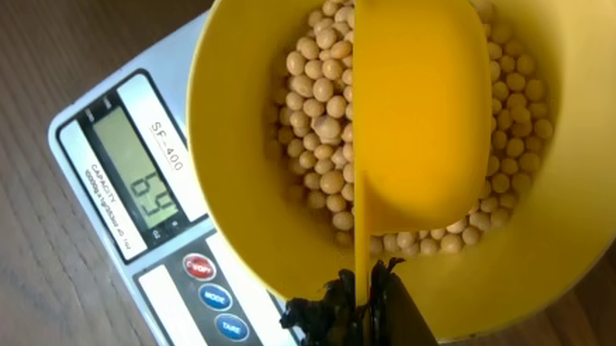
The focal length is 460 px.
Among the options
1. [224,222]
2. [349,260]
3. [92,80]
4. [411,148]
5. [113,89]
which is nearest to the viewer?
[411,148]

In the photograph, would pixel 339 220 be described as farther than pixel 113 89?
No

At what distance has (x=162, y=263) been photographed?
0.20m

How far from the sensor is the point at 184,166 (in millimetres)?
193

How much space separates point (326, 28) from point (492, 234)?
8.6 centimetres

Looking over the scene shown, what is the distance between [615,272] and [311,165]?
0.14 m

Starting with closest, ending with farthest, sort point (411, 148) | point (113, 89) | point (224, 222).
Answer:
point (411, 148), point (224, 222), point (113, 89)

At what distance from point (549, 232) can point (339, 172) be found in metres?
0.07

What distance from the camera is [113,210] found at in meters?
0.21

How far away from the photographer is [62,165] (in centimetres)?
21.1

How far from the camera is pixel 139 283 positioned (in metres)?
0.21

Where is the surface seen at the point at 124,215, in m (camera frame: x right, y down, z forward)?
(-0.078, 0.018, 0.205)

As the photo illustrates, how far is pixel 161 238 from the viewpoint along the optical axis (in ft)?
0.66

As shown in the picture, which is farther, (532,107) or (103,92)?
(103,92)

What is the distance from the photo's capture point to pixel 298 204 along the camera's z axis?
0.504 feet

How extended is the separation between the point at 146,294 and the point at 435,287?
0.13m

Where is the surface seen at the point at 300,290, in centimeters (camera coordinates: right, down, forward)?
(-0.2, 3.2, 12.9)

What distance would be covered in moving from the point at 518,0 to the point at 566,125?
41 mm

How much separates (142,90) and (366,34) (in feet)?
0.43

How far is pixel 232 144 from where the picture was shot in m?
0.14

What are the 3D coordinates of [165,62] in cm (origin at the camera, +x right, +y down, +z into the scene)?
(-5.8, -4.5, 19.1)

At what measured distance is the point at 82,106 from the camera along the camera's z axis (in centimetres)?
20.5

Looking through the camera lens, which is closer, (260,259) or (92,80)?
(260,259)
